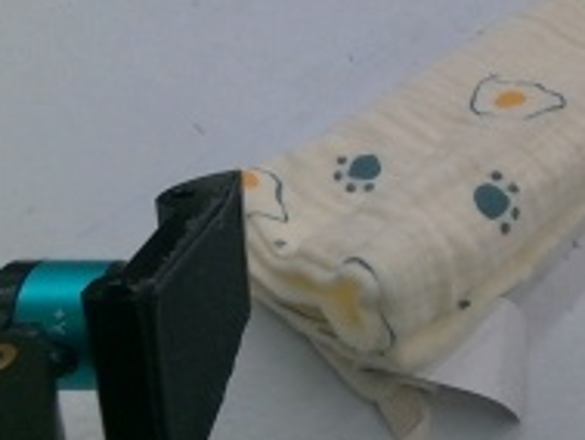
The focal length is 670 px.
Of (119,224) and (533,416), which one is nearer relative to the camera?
(533,416)

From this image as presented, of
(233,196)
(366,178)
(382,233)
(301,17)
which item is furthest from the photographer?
(301,17)

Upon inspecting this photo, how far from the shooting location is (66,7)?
0.284 m

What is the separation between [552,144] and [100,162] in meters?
0.147

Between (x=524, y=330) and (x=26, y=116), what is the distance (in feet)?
0.602

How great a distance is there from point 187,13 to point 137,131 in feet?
0.215

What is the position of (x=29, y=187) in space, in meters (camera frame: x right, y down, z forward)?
(-0.084, -0.011, 0.230)

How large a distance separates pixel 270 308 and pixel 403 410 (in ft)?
0.152

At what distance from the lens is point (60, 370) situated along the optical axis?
0.264 ft

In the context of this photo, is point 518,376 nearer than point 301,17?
Yes

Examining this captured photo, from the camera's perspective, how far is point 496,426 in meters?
0.175

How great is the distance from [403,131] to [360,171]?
2.1 centimetres

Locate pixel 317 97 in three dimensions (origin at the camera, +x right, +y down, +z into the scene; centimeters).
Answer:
(1.0, -4.5, 24.8)

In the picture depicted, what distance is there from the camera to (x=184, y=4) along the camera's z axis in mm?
283

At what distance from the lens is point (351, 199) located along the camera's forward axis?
7.66 inches

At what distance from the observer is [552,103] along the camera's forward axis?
0.651 ft

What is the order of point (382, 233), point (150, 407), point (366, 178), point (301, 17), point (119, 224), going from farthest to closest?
point (301, 17), point (119, 224), point (366, 178), point (382, 233), point (150, 407)

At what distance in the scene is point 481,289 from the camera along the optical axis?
0.178 m

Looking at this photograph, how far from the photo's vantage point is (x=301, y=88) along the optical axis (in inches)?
9.89

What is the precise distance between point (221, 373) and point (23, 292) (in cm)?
2.7

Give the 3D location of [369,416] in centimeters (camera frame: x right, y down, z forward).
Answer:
(2.1, 5.2, 17.9)

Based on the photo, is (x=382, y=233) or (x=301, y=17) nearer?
(x=382, y=233)

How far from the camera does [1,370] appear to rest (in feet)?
0.226
